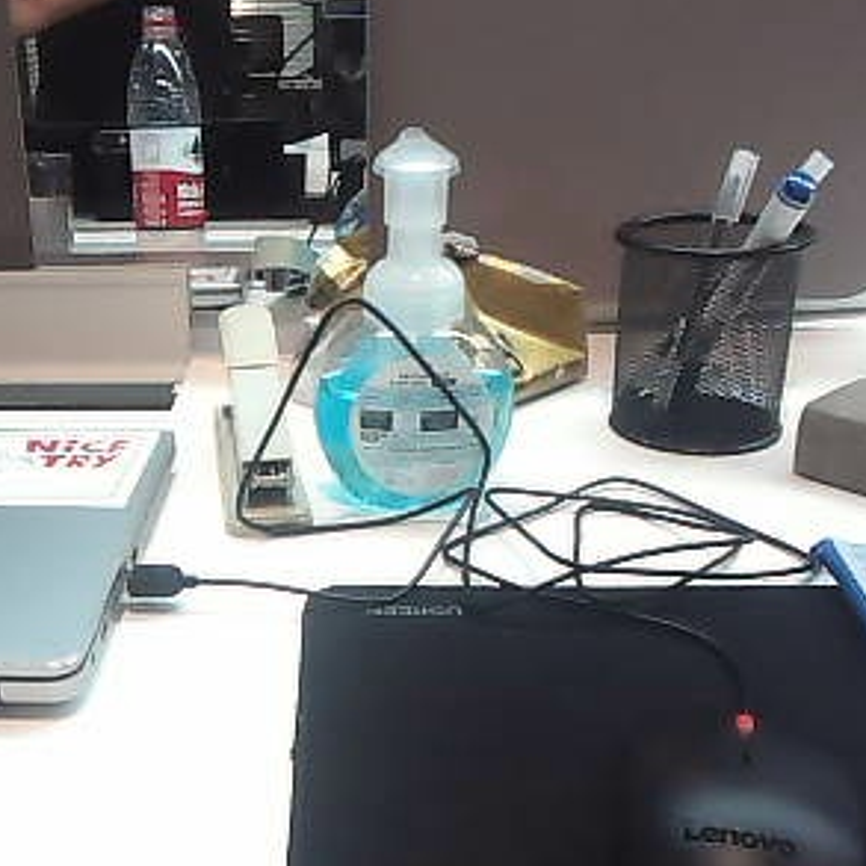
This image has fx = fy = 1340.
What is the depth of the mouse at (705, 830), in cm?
32.8
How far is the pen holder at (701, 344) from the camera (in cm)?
63.3
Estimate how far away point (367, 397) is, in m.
0.576
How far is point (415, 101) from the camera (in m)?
0.765
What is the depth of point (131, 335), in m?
0.796
